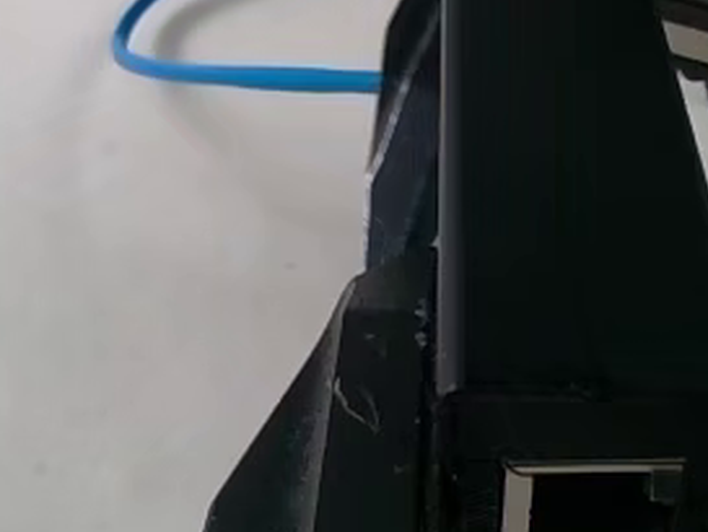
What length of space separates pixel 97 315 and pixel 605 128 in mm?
215

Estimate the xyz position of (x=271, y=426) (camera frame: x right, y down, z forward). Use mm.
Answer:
(-6, 11, 75)

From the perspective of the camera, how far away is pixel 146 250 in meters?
0.297

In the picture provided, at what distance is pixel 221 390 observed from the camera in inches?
10.70

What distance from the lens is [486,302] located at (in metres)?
0.068

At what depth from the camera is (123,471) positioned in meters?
0.248

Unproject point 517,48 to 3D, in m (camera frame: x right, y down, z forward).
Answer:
(0.015, -0.020, 0.091)

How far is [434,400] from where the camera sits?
0.066 m

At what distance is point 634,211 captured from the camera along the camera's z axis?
0.242ft

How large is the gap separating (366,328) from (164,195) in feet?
0.804

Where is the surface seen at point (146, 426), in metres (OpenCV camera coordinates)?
(-0.050, 0.039, 0.258)

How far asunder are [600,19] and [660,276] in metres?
0.035

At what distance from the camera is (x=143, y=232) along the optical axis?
0.302 metres

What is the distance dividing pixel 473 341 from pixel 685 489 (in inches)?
0.68

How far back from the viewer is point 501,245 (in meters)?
0.072

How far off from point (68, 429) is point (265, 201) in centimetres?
10.4

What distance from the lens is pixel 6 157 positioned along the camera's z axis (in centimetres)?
30.7
